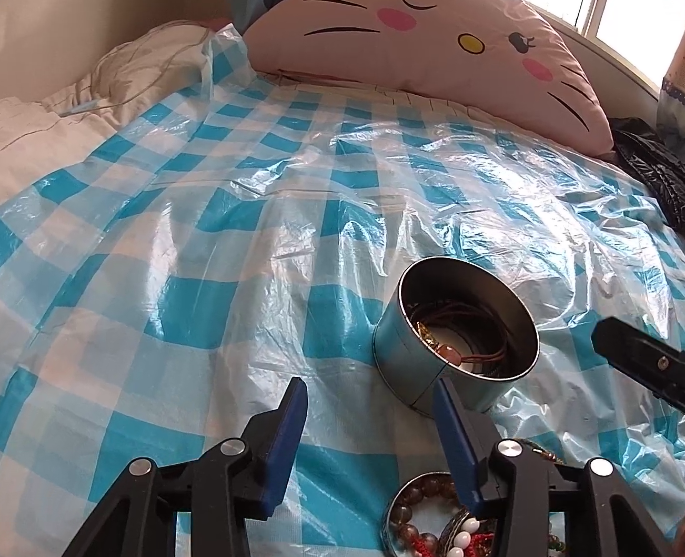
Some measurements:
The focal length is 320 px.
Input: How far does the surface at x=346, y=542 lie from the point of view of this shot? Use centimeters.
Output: 10.5 cm
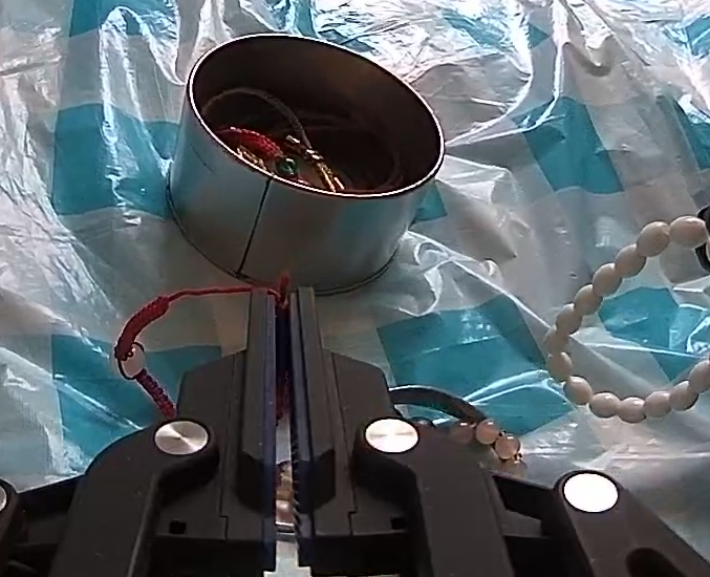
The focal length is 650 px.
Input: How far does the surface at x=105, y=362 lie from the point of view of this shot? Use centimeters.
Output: 18.6 cm
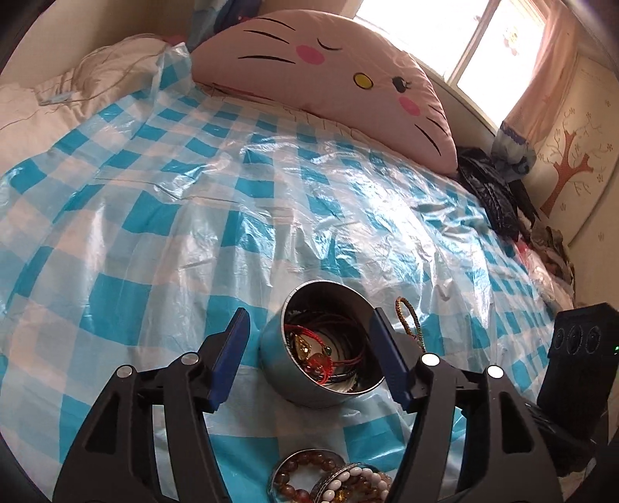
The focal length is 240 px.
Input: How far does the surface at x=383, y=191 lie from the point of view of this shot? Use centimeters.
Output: 50.0 cm
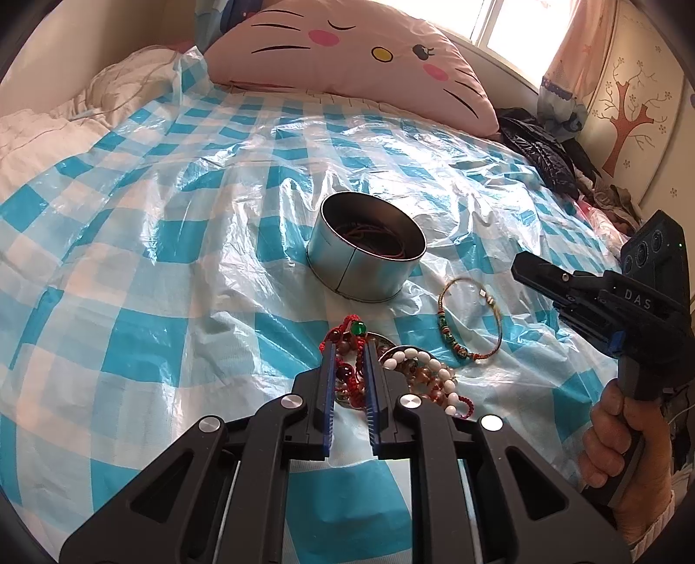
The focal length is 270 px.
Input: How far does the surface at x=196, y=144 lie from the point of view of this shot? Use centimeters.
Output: 34.2 cm
